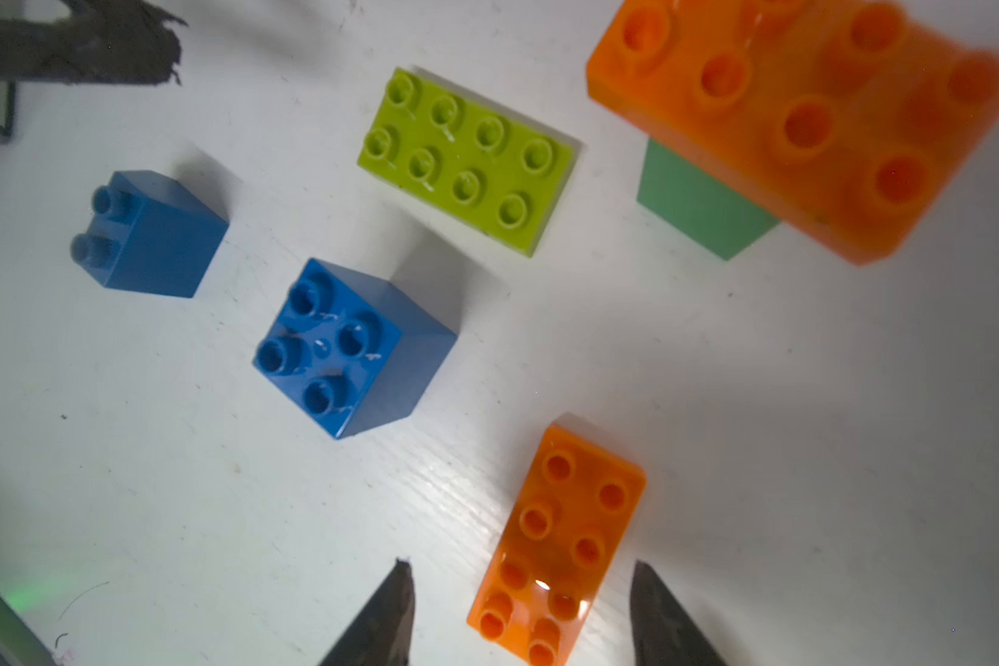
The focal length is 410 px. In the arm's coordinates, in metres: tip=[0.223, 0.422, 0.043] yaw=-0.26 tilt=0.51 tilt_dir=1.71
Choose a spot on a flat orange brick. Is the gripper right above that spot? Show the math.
Flat orange brick: pixel (556, 550)
Where the gripper would land: (532, 543)
Offset right in the image ≈ 0.008 m
Offset up in the image ≈ -0.001 m
Image right, in the arm's axes = (cos(yaw), sin(yaw)) = (cos(-0.26), sin(-0.26)) = (0.966, -0.257)
Image up, in the arm's axes = (-sin(yaw), cos(yaw)) = (0.257, 0.966)
Move = offset right × image right + offset up × image up = 0.008 × (0.966, -0.257) + (-0.001) × (0.257, 0.966) = (0.007, -0.003) m
Target = tip + move = (0.223, 0.422) + (0.007, -0.003) = (0.230, 0.419) m
Length of the move = √(0.007² + (-0.003)²) = 0.008 m
Lined up (within 0.02 m)? 0.008 < 0.02, so yes
